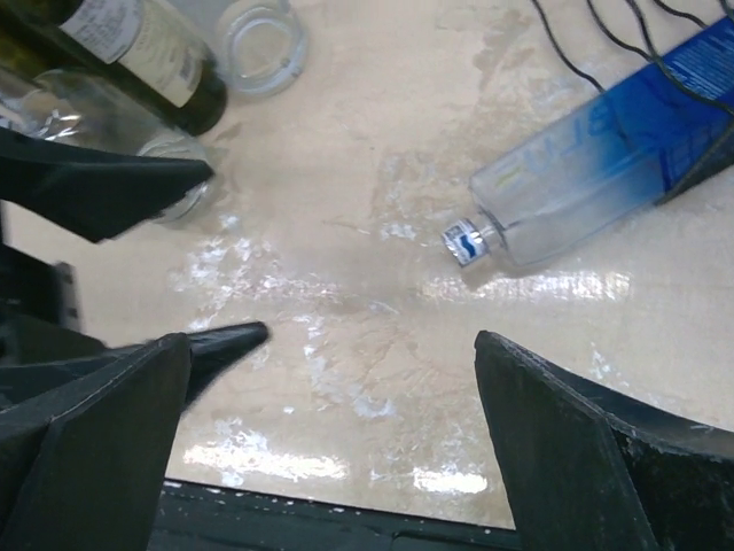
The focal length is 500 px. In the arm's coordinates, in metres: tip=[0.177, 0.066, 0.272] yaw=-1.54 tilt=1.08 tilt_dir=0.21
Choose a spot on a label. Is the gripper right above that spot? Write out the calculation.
Label: at (126, 29)
Spot straight below the gripper: (440, 389)
Gap right in the image ≈ -0.190 m
Gap up in the image ≈ 0.254 m
Image right, in the arm's axes = (cos(yaw), sin(yaw)) = (cos(-1.54), sin(-1.54)) = (0.031, -1.000)
Image up, in the arm's axes = (-sin(yaw), cos(yaw)) = (1.000, 0.031)
Move = gap right × image right + gap up × image up = -0.190 × (0.031, -1.000) + 0.254 × (1.000, 0.031) = (0.248, 0.198) m
Target = tip + move = (0.177, 0.066) + (0.248, 0.198) = (0.425, 0.264) m
Length of the move = √(0.248² + 0.198²) = 0.317 m
Lined up (within 0.02 m)? 0.317 ≥ 0.02, so no
